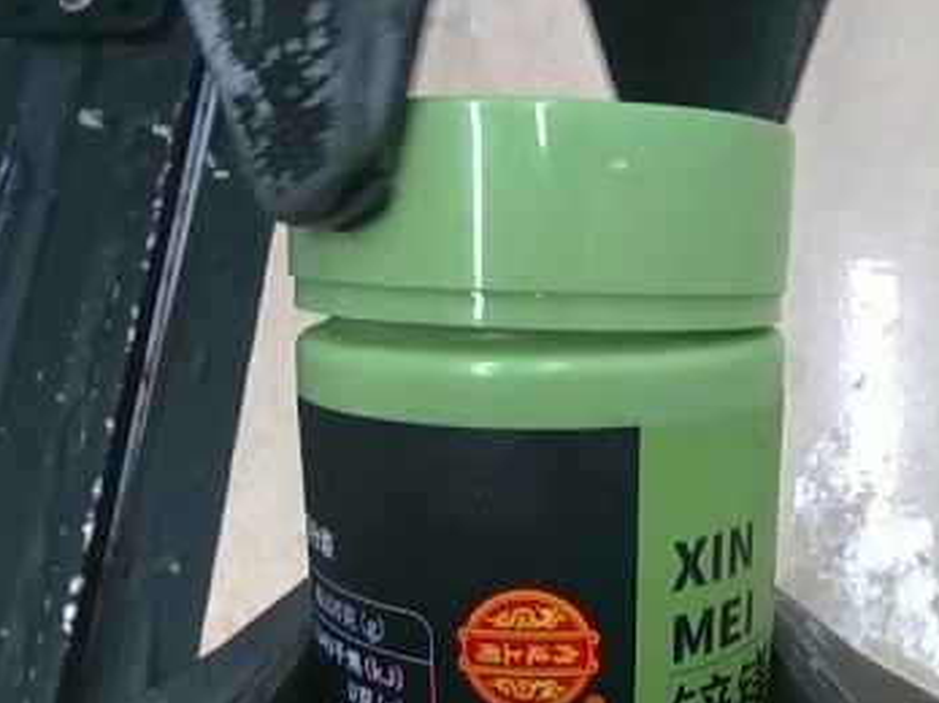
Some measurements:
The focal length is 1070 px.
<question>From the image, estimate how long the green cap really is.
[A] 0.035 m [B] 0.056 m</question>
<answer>A</answer>
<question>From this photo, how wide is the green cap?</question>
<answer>0.017 m</answer>
